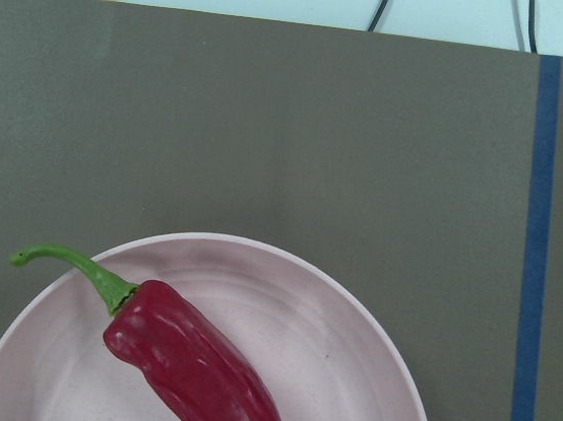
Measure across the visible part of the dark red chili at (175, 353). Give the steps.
Actual span ≈ 3.6 cm
Edges: (146, 381), (210, 322)
Span in pixels = √((210 - 146)² + (381 - 322)²) = 87 px
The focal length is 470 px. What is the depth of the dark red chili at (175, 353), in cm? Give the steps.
Distance from the camera = focal length · actual span / span in pixels = 470 · 3.6 / 87 = 19.4 cm
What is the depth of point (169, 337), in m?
0.186
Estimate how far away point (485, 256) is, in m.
0.229
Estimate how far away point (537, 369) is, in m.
0.220
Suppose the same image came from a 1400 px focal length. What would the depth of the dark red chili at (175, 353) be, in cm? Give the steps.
Distance from the camera = focal length · actual span / span in pixels = 1400 · 3.6 / 87 = 57.9 cm
